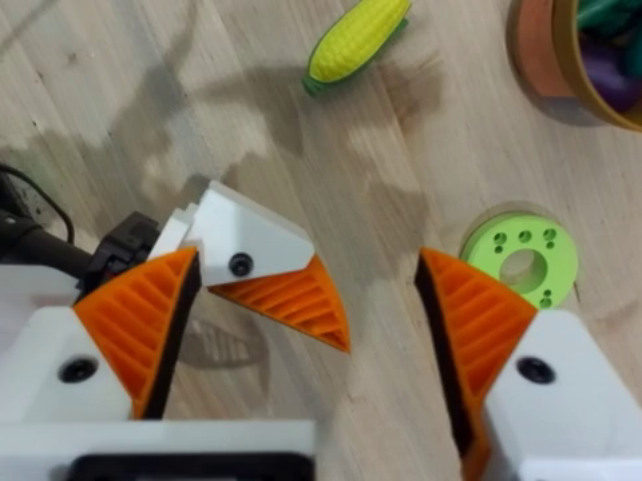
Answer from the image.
Where in the image can you see any vegetable? Don't guess: give 'None' if it isn't shown. 357,38
Where in the image can you see a bucket? Don't guess: give 'None' if it isn't shown. 549,67
